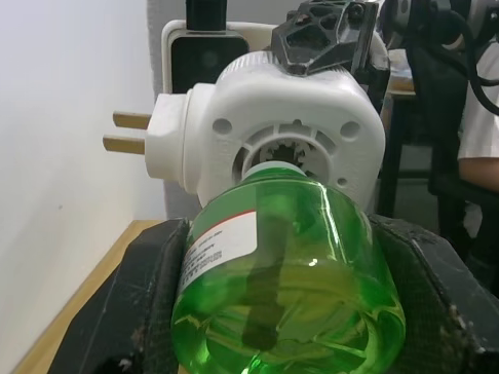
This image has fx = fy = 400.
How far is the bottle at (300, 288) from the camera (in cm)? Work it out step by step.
True size: about 4.0 cm
Edges: (182, 264), (402, 310)
Size in pixels = sqrt((402 - 182)^2 + (310 - 264)^2) = 225 px
Depth = focal length * true size / size in pixels = 400 * 4.0 / 225 = 7.1 cm
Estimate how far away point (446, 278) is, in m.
0.066
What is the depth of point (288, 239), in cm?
7.0
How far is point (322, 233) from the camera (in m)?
0.072
